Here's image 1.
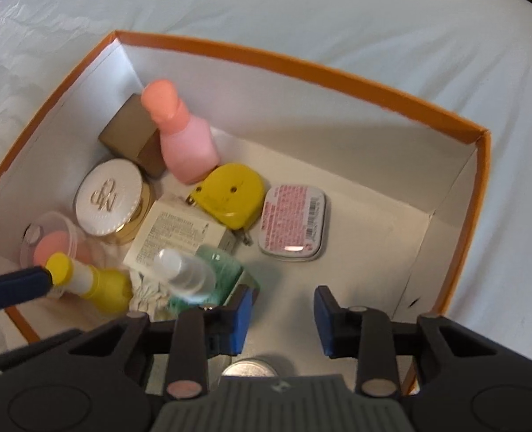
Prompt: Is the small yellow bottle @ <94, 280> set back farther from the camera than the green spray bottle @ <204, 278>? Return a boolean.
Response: true

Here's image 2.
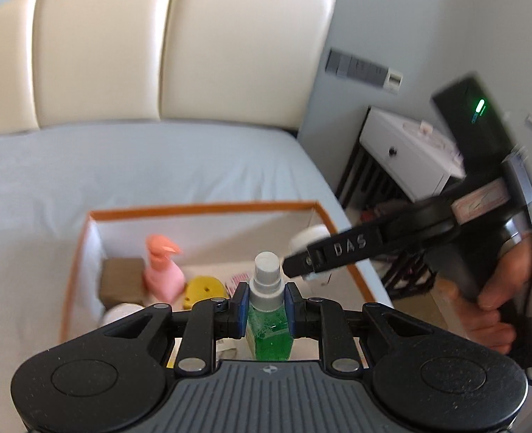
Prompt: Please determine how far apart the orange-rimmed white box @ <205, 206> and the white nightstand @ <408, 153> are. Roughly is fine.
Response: 66 centimeters

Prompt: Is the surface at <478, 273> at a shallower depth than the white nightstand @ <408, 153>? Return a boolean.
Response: true

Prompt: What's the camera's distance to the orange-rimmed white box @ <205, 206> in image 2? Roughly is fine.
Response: 30 centimeters

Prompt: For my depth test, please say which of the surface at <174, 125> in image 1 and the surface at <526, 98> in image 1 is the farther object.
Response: the surface at <526, 98> in image 1

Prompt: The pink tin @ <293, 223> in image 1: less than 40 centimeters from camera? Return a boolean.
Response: true

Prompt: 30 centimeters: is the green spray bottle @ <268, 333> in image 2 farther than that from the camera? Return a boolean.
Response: false

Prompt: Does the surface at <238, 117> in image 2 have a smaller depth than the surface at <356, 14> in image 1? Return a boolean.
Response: false

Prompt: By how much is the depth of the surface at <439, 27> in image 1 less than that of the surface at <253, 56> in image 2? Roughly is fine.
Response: 31 centimeters

